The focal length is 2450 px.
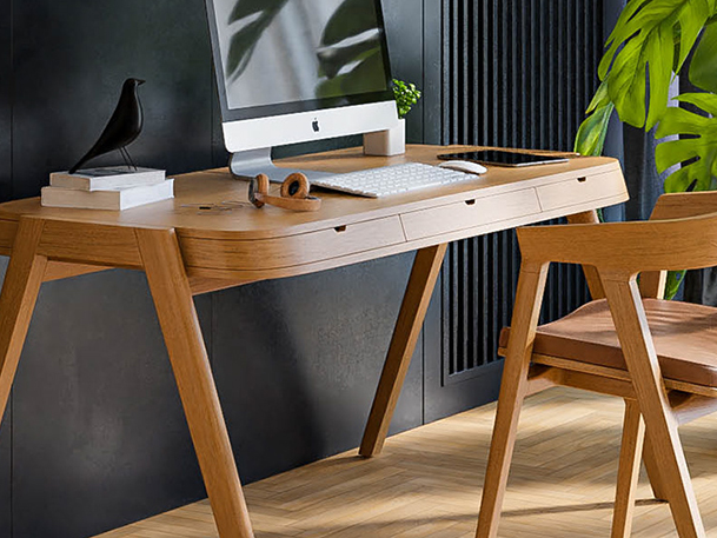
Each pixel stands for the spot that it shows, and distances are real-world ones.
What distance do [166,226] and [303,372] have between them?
1916 mm

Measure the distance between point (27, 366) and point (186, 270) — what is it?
85cm

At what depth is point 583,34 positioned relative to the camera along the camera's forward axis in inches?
293

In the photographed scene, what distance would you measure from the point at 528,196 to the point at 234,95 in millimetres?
635

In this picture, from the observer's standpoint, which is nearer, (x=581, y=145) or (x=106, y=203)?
(x=106, y=203)

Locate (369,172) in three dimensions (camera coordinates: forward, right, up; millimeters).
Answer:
(4913, 21, 193)

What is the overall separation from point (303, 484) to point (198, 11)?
1146 millimetres

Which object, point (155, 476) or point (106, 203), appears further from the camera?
point (155, 476)

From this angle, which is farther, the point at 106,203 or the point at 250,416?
the point at 250,416

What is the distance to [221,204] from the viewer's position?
4.44 metres

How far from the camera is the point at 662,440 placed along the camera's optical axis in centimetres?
392

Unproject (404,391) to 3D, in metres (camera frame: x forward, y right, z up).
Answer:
(6.43, 0.12, -0.32)

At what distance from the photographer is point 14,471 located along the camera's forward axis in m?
4.77

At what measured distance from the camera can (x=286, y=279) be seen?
576 centimetres

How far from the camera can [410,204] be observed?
448 cm

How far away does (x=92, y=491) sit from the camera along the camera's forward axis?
507 cm

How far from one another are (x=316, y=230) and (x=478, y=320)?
282cm

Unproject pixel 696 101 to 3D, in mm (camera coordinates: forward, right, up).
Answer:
(5928, 818, 405)

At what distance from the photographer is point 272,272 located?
3.99 meters

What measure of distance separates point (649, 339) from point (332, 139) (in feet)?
7.06

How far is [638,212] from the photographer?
761 cm
